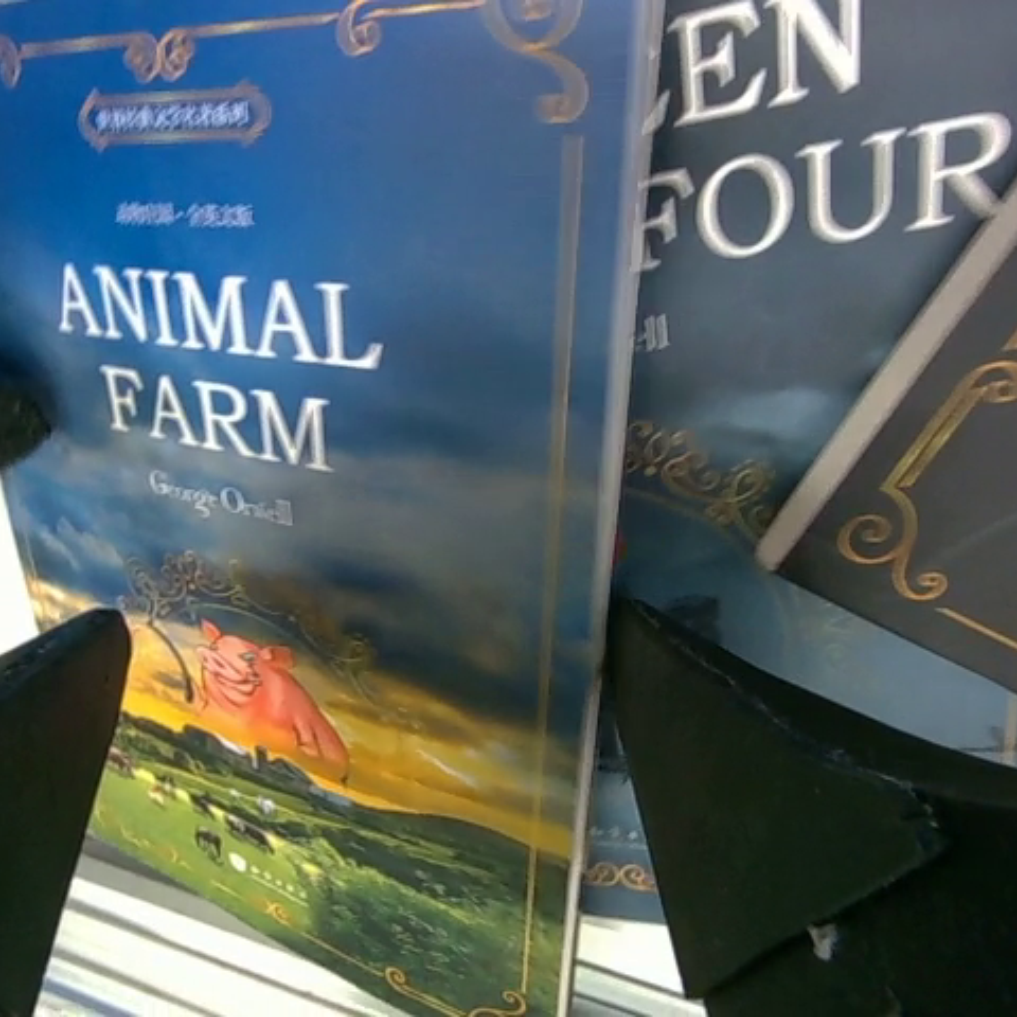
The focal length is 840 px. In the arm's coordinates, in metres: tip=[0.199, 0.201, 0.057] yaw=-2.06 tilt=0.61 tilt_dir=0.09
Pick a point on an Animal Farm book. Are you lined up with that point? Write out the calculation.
Animal Farm book: at (301, 259)
Going straight down, the gripper lands at: (364, 622)
Gap right in the picture ≈ -0.007 m
Gap up in the picture ≈ 0.063 m
Picture right, in the arm's axes = (cos(yaw), sin(yaw)) = (cos(-2.06), sin(-2.06)) = (-0.470, -0.883)
Picture up, in the arm's axes = (-sin(yaw), cos(yaw)) = (0.883, -0.470)
Move = gap right * picture right + gap up * picture up = -0.007 * (-0.470, -0.883) + 0.063 * (0.883, -0.470) = (0.059, -0.023) m
New position = tip + move = (0.199, 0.201) + (0.059, -0.023) = (0.258, 0.178) m
Length of the move = sqrt(0.059^2 + (-0.023)^2) = 0.063 m
Lined up (within 0.02 m)? 0.063 >= 0.02, so no
